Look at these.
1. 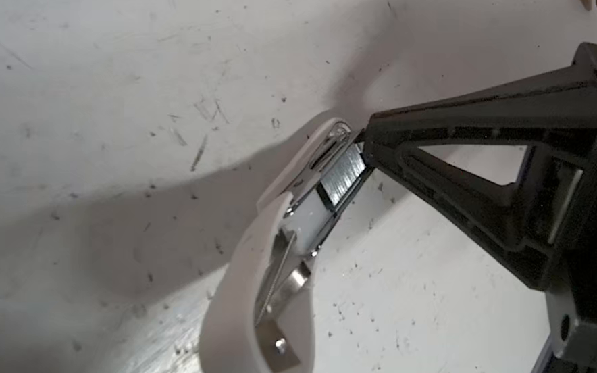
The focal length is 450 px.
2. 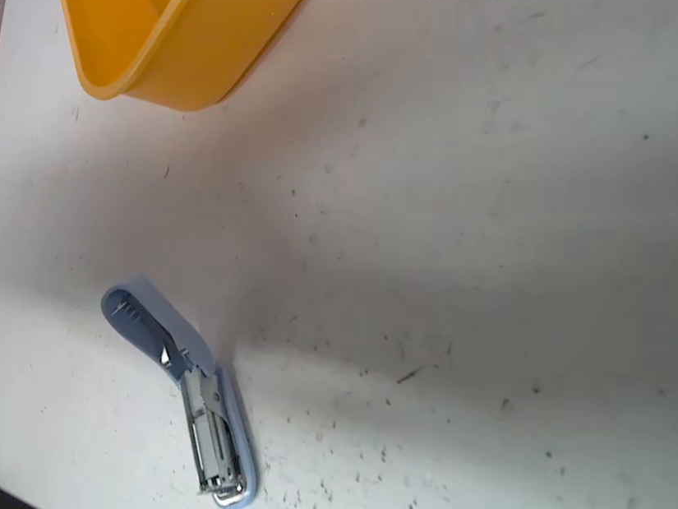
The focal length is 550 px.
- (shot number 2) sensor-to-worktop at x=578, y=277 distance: 185 mm
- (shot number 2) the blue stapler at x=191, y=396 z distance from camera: 253 mm
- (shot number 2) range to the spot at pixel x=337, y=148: 245 mm
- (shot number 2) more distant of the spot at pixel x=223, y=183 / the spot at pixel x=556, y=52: the spot at pixel x=223, y=183
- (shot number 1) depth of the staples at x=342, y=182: 166 mm
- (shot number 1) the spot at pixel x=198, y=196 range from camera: 146 mm
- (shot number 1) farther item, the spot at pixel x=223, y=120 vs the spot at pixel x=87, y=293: the spot at pixel x=223, y=120
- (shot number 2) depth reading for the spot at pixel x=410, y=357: 210 mm
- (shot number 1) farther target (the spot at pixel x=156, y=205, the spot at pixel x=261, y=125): the spot at pixel x=261, y=125
